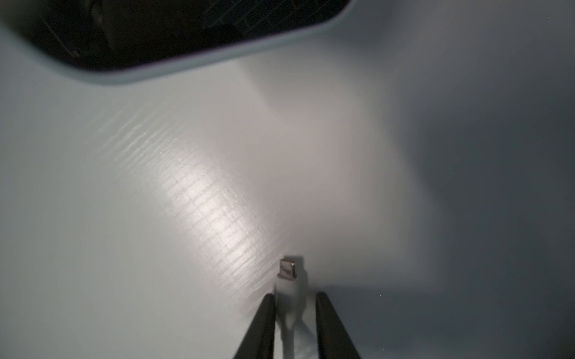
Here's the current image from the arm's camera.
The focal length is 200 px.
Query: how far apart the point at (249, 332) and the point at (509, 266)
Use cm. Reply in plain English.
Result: The distance of the point at (249, 332) from the point at (509, 266) is about 11.5 centimeters.
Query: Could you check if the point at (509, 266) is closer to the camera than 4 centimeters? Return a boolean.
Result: False
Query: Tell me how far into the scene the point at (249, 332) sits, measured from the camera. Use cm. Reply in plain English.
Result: The point at (249, 332) is at a depth of 7.3 centimeters.
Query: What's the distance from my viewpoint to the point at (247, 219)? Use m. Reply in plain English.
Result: From the lens, the point at (247, 219) is about 0.095 meters away.
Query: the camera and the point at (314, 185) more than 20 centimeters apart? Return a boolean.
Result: False
